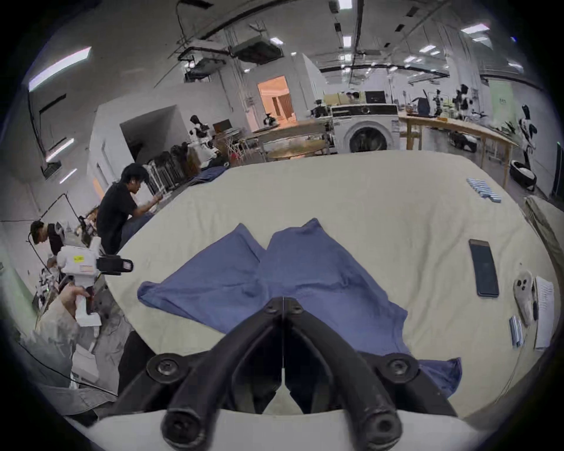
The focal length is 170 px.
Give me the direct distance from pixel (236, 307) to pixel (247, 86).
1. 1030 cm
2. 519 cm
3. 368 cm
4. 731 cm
4

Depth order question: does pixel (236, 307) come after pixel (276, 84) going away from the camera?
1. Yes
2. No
2

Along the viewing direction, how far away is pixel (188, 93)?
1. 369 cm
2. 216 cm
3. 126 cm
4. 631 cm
1

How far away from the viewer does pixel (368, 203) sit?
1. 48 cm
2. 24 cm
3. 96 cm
1

